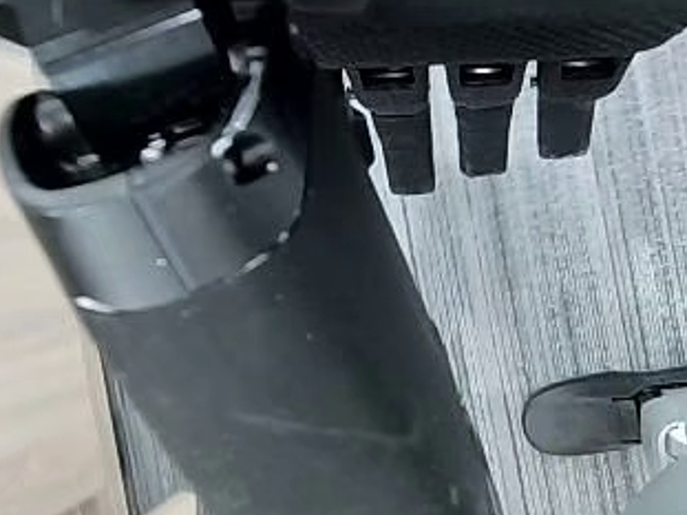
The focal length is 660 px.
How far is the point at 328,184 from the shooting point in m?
0.07

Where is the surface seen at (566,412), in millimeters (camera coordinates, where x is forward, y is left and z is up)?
(542, -185, -128)

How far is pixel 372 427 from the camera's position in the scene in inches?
3.21

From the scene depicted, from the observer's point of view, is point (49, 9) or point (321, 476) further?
point (321, 476)

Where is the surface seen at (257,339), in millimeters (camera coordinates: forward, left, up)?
(70, 9, -8)

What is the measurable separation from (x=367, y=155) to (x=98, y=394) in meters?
0.54

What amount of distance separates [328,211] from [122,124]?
0.02 meters

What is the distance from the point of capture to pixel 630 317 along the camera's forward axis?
0.52 m

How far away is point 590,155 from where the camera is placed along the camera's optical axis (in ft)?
1.69

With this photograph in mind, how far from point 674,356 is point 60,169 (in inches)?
21.18

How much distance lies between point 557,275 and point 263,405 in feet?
1.64

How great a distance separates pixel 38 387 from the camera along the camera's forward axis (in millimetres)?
516

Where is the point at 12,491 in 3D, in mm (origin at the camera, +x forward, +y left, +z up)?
(476, 219, -156)

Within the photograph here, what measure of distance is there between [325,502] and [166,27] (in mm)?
59

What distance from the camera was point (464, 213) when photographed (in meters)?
0.56

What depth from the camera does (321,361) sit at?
74 mm

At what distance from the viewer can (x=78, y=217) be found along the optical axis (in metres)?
0.06

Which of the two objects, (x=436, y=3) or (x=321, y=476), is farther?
(x=321, y=476)

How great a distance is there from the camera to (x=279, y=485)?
0.272 ft
